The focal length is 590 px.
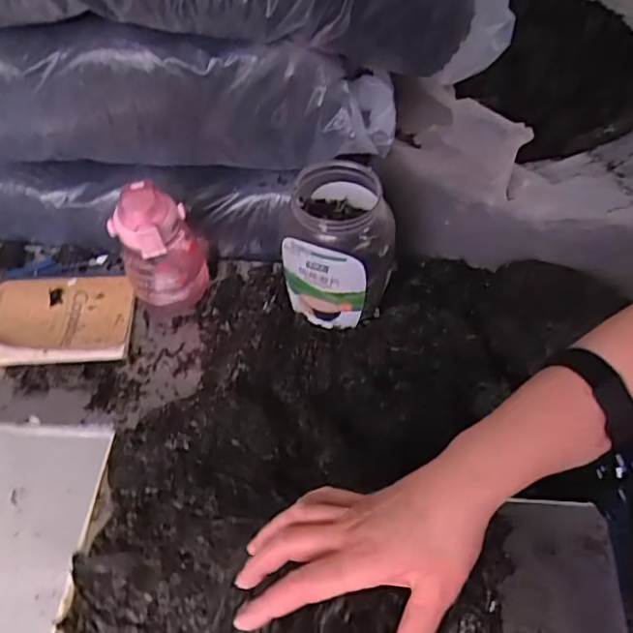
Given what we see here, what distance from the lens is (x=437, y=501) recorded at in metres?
0.371

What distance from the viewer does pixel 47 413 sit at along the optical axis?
77.4 cm

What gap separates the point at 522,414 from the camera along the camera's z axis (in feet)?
1.293

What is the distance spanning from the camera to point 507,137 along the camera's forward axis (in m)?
0.671

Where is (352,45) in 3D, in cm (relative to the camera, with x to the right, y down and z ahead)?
(4.2, -31.5, 69.1)

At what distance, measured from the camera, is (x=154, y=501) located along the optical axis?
2.039ft

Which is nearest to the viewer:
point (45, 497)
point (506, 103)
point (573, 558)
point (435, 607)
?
point (435, 607)

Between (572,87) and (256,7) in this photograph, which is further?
(572,87)

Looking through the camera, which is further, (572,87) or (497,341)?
(572,87)

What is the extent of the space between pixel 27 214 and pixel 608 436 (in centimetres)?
85.2

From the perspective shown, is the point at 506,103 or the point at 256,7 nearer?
the point at 256,7

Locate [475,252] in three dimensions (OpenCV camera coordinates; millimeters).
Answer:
(227, -92, 845)

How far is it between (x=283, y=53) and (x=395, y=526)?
1.836ft

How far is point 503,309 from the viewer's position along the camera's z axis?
2.485 ft

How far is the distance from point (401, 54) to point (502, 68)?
0.731 feet

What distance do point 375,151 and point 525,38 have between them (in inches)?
11.60

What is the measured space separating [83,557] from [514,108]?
842mm

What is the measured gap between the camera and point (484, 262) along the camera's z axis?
2.797 ft

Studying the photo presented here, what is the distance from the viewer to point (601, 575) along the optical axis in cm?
48.9

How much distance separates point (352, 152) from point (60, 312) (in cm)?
46.5

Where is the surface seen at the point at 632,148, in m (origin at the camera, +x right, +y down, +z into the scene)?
(0.430, -0.228, 0.807)

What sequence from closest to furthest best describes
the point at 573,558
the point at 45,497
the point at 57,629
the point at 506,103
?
1. the point at 573,558
2. the point at 57,629
3. the point at 45,497
4. the point at 506,103

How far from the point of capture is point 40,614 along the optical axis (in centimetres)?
62.8
